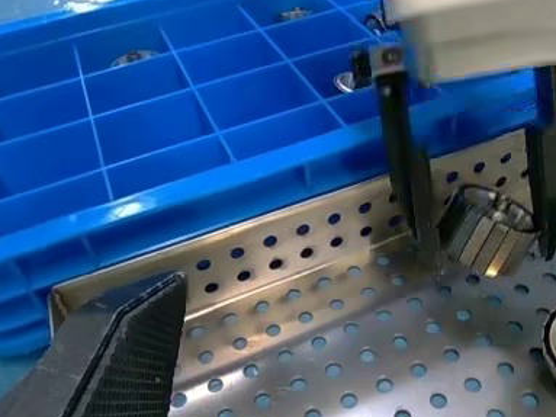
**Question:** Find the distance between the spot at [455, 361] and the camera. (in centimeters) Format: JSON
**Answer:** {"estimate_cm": 20.8}

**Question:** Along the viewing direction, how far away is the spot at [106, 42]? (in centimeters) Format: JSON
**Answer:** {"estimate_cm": 38.5}

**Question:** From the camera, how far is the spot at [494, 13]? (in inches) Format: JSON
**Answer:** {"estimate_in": 5.2}

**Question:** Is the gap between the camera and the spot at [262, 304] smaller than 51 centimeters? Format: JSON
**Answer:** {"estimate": true}

